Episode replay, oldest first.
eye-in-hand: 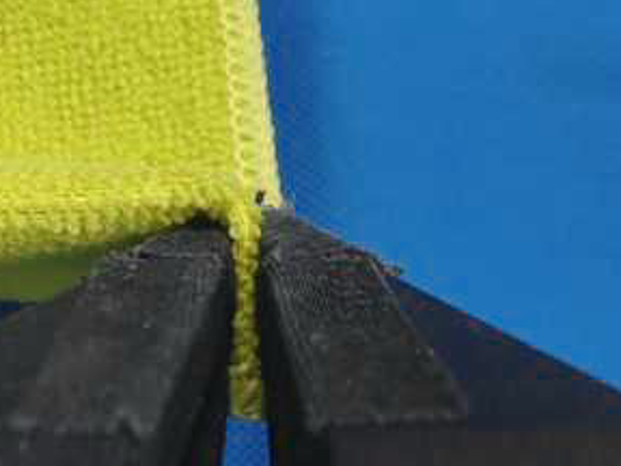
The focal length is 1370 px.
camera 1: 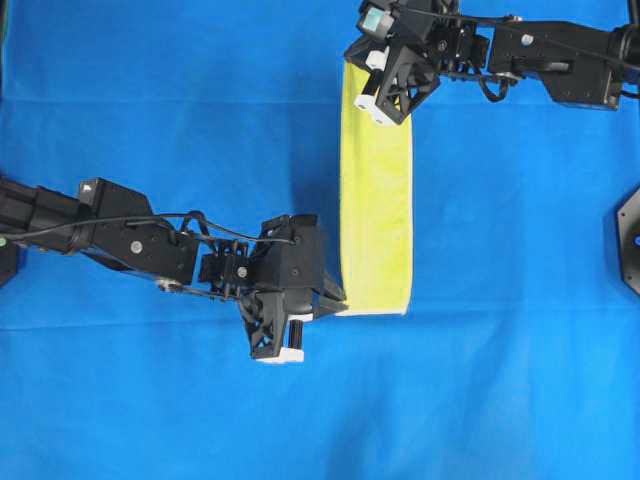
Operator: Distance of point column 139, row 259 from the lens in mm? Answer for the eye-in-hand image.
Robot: 125 millimeters
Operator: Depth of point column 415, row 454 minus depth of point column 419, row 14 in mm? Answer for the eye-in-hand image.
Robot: -176 millimeters
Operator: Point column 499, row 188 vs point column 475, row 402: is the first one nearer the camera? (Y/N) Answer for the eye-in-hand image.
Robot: N
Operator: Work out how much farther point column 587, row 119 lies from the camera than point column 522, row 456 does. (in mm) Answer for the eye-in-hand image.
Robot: 176 millimeters
